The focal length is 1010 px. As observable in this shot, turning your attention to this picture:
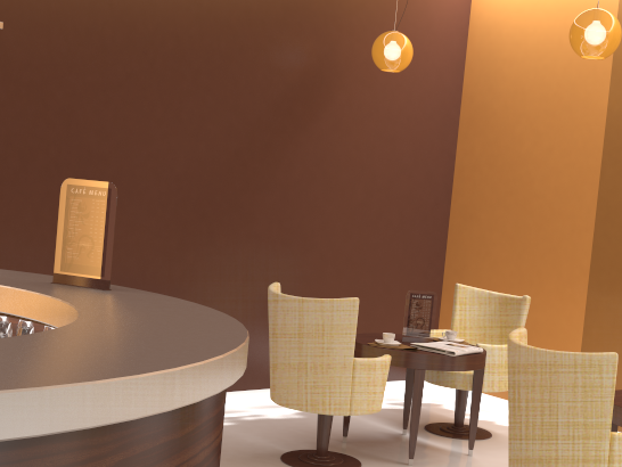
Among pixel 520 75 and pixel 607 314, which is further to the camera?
pixel 520 75

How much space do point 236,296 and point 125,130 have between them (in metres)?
1.50

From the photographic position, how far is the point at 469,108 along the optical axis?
27.6ft

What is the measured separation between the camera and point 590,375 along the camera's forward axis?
4.11 metres

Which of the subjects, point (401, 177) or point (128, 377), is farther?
point (401, 177)

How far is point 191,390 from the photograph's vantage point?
2439mm

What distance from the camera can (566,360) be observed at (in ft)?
13.6

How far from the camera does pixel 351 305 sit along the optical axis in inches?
216

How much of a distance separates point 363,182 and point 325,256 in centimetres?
68

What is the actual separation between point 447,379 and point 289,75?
8.07 ft

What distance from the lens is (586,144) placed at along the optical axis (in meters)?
7.42

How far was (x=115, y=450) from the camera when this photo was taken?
2267 millimetres

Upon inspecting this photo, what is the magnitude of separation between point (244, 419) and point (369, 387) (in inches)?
59.0

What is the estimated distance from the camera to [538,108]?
25.7 ft

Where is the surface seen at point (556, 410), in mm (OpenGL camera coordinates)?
(1035, -747, -4197)

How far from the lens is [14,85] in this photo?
18.8 feet

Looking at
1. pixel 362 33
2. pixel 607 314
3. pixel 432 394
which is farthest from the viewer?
pixel 432 394

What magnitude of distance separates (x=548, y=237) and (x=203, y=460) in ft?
17.8

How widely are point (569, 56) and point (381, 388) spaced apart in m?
3.31

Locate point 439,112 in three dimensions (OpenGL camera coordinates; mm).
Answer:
(1065, 1005, -8365)

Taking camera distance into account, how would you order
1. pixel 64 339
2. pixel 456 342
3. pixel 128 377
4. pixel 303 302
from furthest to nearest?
pixel 456 342
pixel 303 302
pixel 64 339
pixel 128 377

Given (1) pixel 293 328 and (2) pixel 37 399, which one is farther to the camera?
(1) pixel 293 328

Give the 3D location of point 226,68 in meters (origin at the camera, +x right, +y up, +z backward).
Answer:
(-0.58, 1.12, -6.98)
